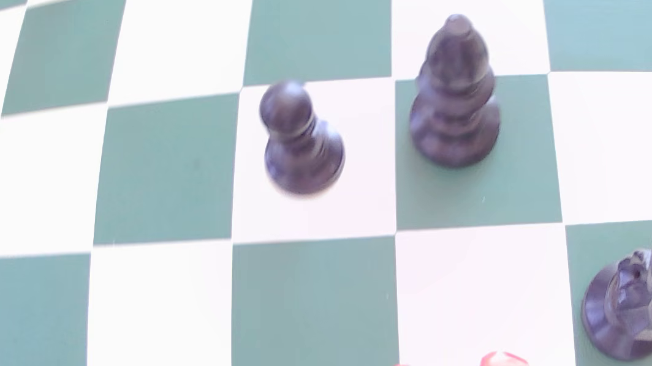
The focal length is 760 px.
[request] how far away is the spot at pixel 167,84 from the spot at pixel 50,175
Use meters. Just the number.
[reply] 0.039
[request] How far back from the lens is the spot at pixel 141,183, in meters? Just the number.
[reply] 0.179
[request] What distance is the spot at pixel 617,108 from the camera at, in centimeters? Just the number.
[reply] 16.9
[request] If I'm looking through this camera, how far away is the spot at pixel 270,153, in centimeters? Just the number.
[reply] 16.7
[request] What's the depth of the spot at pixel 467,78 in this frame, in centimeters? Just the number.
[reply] 14.5
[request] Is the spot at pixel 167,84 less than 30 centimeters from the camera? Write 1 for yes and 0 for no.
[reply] 1
